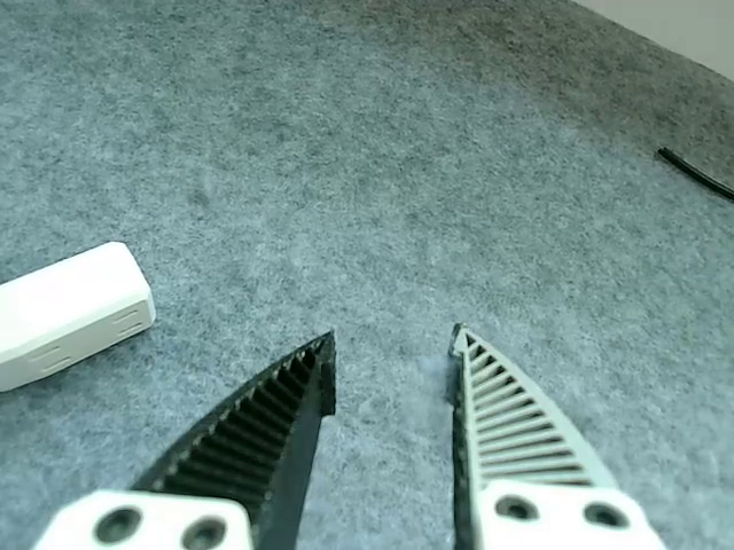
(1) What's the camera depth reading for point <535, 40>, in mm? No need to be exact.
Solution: I'd say 297 mm.
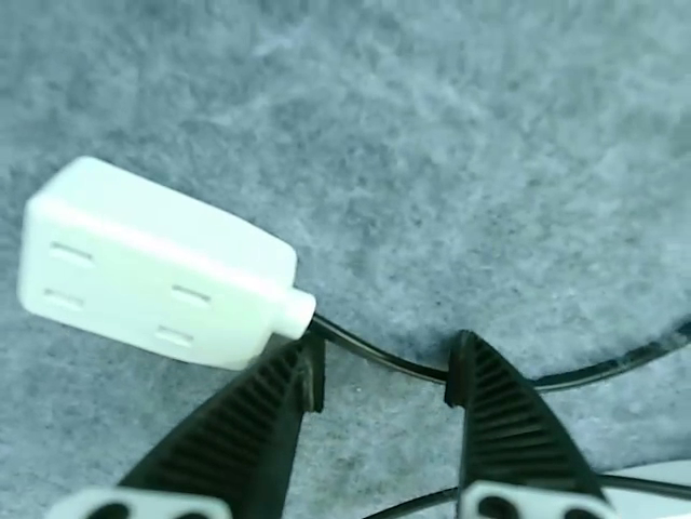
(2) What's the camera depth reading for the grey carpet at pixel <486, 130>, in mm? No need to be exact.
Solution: I'd say 96 mm.
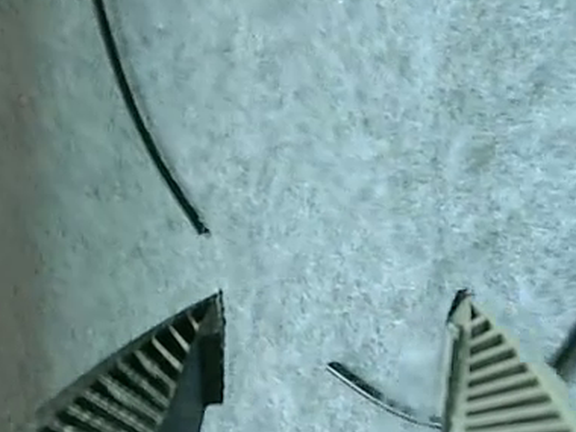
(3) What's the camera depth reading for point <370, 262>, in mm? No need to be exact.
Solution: I'd say 236 mm.
